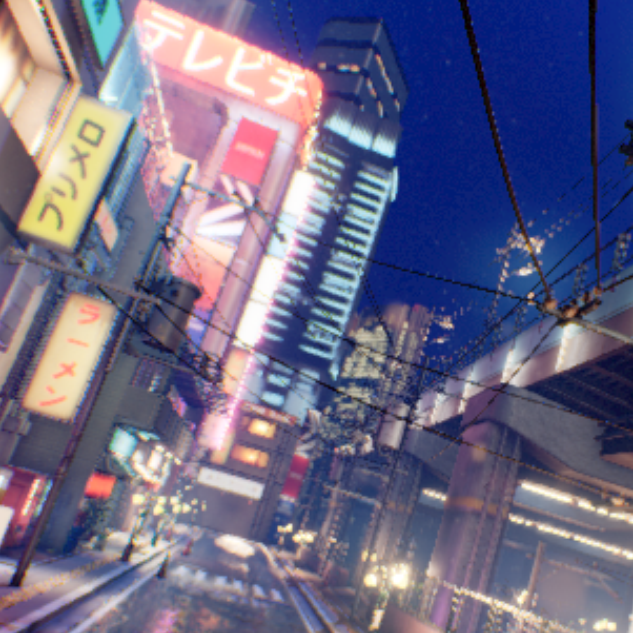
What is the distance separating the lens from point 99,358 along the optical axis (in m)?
19.2

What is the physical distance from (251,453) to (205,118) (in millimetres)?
33370

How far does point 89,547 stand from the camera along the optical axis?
2406 cm

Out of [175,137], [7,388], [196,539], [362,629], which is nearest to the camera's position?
[7,388]

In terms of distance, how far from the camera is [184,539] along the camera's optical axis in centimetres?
4221

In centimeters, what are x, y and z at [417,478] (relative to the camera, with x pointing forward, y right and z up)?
(3600, 566, -903)

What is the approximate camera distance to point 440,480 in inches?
1456

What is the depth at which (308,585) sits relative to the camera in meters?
31.1

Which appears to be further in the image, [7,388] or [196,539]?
[196,539]

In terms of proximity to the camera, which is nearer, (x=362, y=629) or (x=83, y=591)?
(x=83, y=591)

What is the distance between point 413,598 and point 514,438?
3827 centimetres

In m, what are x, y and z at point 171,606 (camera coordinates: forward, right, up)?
(17.72, -3.65, -7.61)

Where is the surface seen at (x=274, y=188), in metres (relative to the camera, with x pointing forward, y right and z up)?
(48.78, -2.38, 8.45)

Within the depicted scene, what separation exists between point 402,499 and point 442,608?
14.4m

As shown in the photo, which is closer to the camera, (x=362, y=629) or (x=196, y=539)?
(x=362, y=629)

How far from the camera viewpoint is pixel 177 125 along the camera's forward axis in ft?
161

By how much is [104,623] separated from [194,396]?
22158 mm

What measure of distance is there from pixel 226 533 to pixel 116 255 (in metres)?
46.6

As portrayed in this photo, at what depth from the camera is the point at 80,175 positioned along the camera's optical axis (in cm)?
1194

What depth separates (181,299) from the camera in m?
16.2

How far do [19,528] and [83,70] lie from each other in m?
13.2

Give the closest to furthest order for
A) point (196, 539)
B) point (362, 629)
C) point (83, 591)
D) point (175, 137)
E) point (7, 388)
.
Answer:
point (83, 591) < point (7, 388) < point (362, 629) < point (196, 539) < point (175, 137)

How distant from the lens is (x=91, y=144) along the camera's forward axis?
12098 mm
